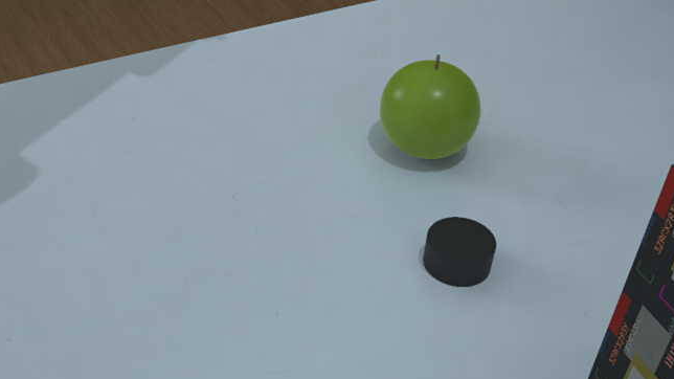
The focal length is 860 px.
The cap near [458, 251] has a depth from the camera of 0.484 meters.
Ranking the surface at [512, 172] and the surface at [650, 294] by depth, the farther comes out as the surface at [512, 172].
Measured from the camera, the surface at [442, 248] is 0.485 meters away.
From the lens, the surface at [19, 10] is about 2.559 meters away.
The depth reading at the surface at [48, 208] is 0.519 meters.
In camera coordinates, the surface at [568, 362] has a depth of 0.450 meters.
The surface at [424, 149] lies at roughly 0.556 meters from the camera.
